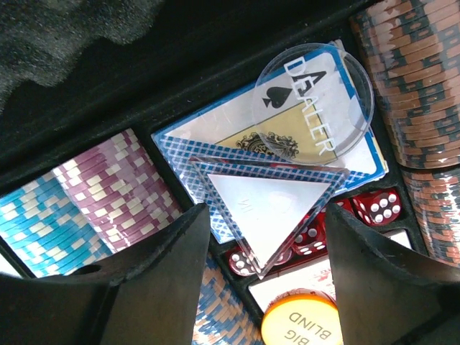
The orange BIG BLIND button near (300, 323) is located 75 millimeters from the end effector's fingertips.
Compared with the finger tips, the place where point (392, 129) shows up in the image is higher.
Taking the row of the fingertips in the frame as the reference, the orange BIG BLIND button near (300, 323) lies below it.
